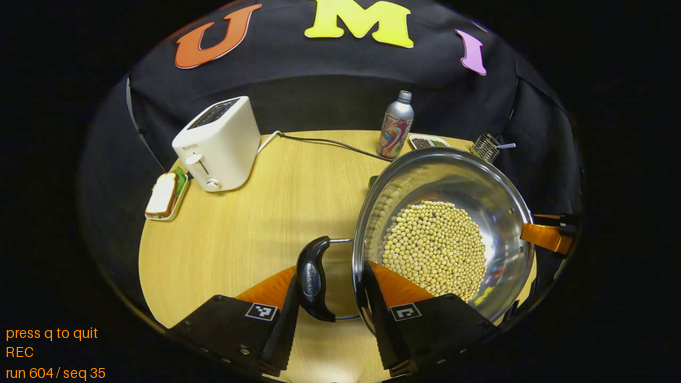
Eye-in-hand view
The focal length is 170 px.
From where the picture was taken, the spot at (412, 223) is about 20 cm away.
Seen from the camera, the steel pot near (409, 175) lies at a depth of 17 cm.
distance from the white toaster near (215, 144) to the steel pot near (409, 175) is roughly 29 cm
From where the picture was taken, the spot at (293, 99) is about 41 cm away.
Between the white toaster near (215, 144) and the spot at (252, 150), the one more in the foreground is the white toaster near (215, 144).
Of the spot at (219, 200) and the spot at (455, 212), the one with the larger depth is the spot at (219, 200).
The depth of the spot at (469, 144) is 49 cm.
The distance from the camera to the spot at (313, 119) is 48 cm.
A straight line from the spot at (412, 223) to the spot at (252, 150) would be 37 cm long.
